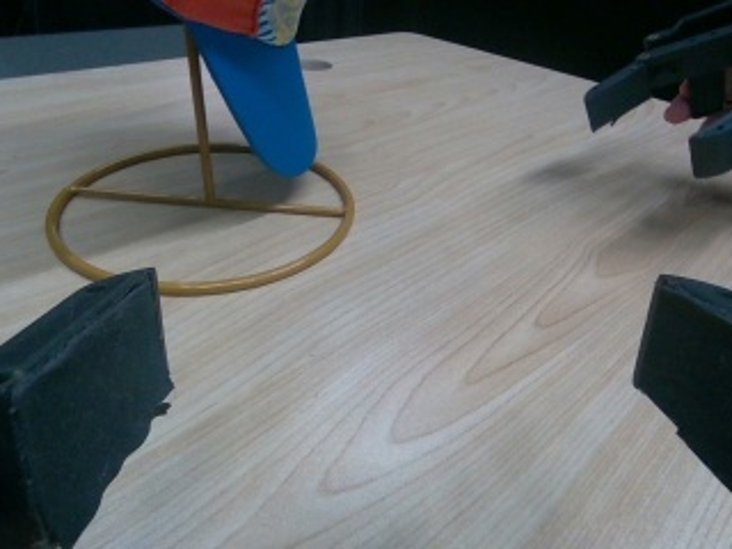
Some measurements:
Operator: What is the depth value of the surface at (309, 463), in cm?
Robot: about 15.2 cm
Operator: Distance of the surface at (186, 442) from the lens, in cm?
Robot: about 15.4 cm
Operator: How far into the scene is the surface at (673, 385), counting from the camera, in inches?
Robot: about 3.2 in
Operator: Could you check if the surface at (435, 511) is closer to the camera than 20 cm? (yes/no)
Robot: yes
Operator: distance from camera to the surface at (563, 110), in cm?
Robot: about 47.0 cm
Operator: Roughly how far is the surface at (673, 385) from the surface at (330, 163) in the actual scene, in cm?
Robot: about 27.9 cm
